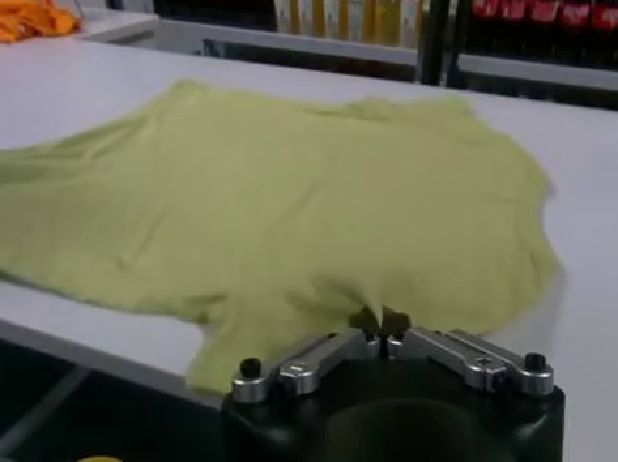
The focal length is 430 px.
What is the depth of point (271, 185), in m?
0.434
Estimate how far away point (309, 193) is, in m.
0.422
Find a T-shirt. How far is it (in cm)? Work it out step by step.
Location: (273, 204)
Endpoints: (20, 279), (536, 160)
Apparent size = sqrt((536 - 20)^2 + (279 - 160)^2) = 530 px
Physical size: about 50.1 cm
Depth = focal length * physical size / apparent size = 430 * 50.1 / 530 = 40.6 cm
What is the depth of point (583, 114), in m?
0.635
